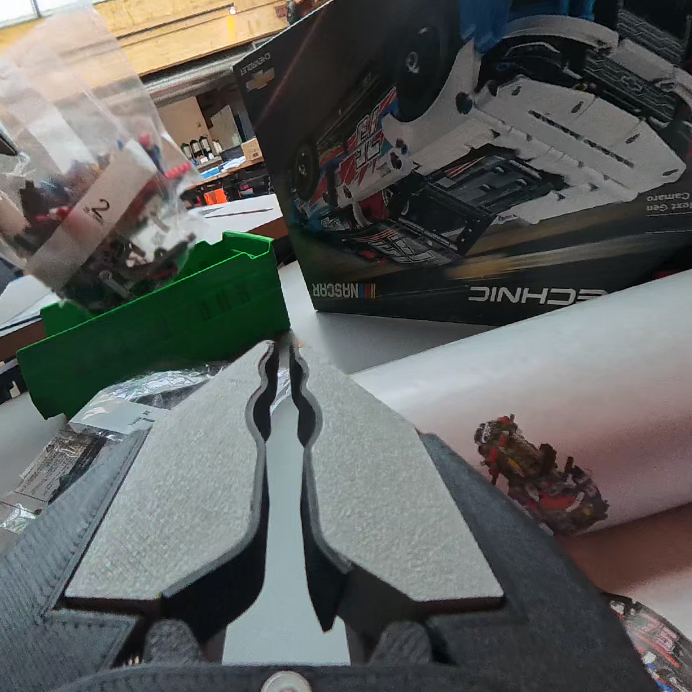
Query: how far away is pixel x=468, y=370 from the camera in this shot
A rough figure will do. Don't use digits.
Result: Eight inches
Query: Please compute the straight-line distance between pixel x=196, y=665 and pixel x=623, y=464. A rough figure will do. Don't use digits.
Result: Seven inches
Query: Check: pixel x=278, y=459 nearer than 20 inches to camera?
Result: Yes
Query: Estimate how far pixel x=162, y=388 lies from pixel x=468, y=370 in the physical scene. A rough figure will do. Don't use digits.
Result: Twelve inches
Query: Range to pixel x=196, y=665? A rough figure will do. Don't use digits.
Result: Two inches
